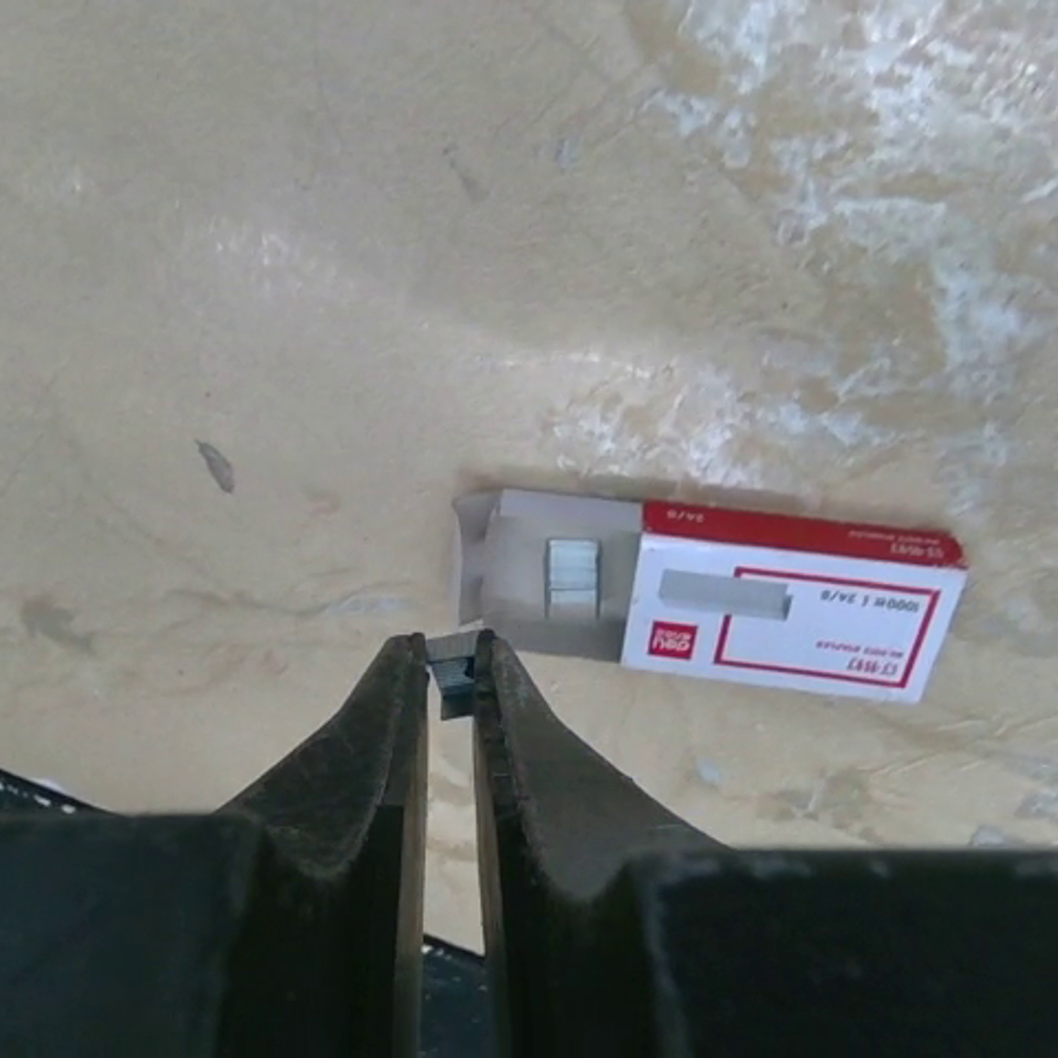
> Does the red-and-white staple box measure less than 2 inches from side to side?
Yes
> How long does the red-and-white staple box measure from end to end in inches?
4.3
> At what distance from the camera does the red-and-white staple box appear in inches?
8.2
